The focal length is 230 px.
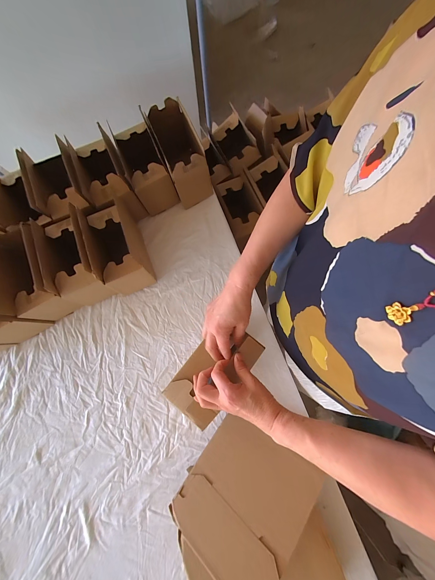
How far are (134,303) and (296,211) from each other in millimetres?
513

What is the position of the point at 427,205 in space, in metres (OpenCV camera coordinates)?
(0.137, -0.055, 0.146)

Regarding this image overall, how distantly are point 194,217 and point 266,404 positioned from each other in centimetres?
57.5

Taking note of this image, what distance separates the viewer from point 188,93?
76.6 cm

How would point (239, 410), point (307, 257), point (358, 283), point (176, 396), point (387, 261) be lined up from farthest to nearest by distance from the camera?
1. point (176, 396)
2. point (239, 410)
3. point (307, 257)
4. point (358, 283)
5. point (387, 261)

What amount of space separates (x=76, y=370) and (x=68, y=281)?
0.264m

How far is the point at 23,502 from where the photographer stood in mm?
561

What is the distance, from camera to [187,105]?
2.634 ft

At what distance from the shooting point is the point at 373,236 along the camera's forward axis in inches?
7.23

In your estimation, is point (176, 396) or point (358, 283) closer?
point (358, 283)

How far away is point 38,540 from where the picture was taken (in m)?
0.538

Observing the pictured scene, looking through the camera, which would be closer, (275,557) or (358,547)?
(275,557)

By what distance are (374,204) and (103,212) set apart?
60.0 centimetres

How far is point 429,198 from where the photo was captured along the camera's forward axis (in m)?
0.145

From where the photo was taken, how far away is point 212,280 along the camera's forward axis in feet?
2.200

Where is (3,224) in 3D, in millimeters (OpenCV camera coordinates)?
(-517, -159, 545)

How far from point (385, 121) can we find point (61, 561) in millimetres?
991

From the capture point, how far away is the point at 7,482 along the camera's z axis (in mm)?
571

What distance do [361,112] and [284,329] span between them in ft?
0.942

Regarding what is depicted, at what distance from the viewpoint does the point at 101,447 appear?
1.906 feet

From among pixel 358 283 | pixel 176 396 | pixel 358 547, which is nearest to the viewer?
pixel 358 283

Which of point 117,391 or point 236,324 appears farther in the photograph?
point 117,391

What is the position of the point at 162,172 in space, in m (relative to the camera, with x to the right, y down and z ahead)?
(-0.150, -0.317, 0.611)
